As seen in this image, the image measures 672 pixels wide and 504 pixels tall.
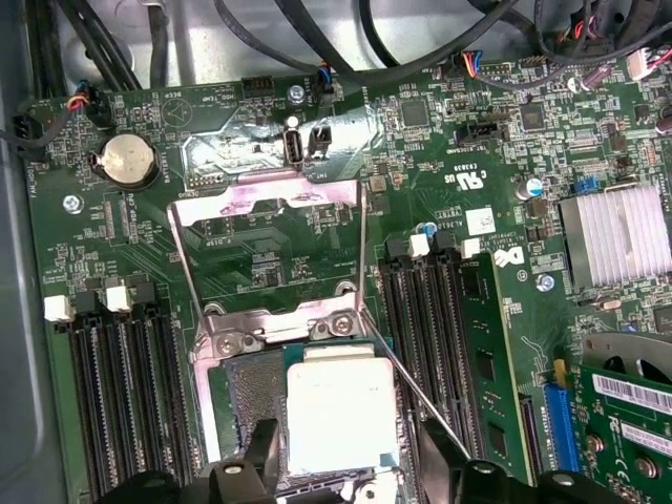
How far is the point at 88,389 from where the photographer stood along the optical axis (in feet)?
0.516

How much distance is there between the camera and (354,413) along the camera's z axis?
0.544 ft

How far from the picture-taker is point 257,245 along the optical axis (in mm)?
174

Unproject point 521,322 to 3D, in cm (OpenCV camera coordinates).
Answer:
(8.6, 3.0, 19.0)

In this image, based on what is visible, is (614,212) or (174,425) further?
(614,212)

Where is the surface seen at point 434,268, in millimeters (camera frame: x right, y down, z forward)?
(43, 5, 178)

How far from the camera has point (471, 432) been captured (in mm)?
180

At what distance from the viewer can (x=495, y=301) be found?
0.513 ft

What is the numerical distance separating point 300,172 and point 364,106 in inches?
1.67

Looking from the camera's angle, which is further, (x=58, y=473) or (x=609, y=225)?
(x=609, y=225)

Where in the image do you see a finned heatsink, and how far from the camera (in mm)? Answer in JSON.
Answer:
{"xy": [614, 242], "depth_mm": 187}

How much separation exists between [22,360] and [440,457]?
0.146 metres

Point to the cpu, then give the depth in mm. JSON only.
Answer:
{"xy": [341, 411], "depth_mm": 166}

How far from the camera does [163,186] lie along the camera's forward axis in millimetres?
170

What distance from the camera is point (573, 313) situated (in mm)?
195

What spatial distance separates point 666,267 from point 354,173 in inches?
6.04

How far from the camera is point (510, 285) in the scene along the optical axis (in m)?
0.191

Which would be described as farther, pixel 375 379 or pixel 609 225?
pixel 609 225

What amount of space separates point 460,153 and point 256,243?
0.101m

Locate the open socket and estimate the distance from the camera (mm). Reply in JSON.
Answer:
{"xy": [253, 394], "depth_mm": 167}
